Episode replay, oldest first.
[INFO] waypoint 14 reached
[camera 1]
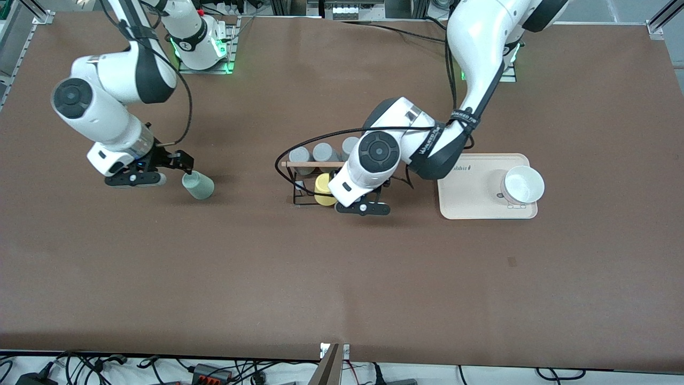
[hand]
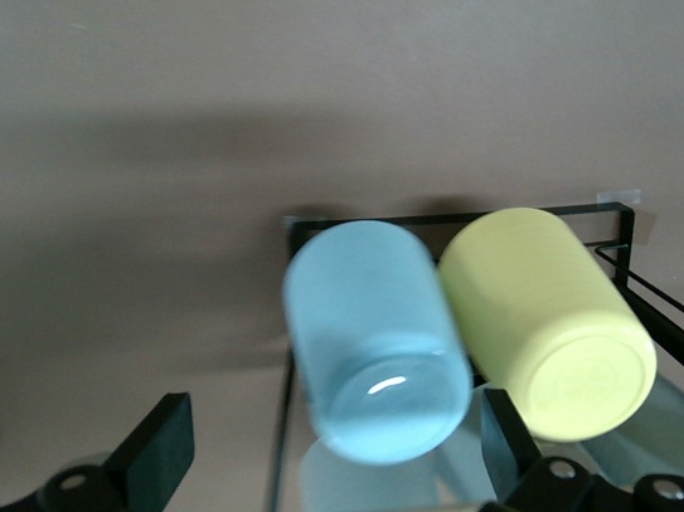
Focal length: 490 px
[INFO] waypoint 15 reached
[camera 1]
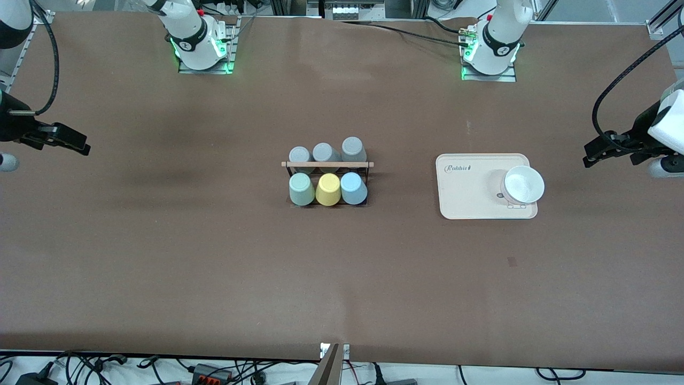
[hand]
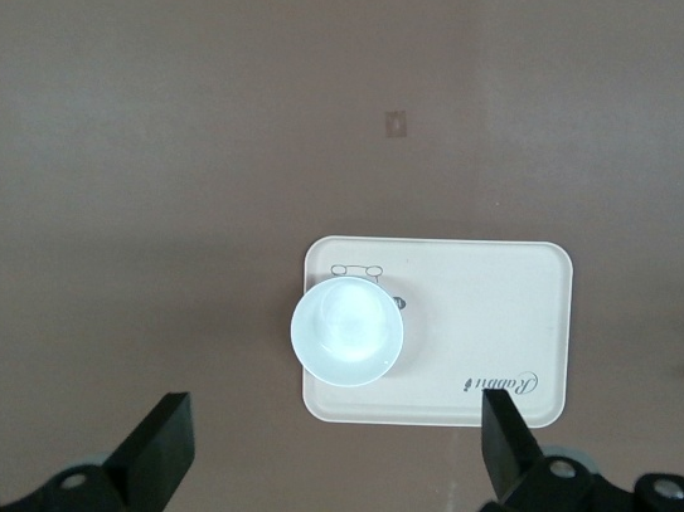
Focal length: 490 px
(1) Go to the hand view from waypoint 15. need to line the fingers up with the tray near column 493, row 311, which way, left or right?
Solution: Right
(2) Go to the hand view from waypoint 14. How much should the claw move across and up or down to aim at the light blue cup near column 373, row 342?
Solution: 1.1 cm to the right and 1.6 cm up
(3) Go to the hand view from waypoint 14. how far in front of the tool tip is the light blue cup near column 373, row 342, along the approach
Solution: Approximately 1.2 cm
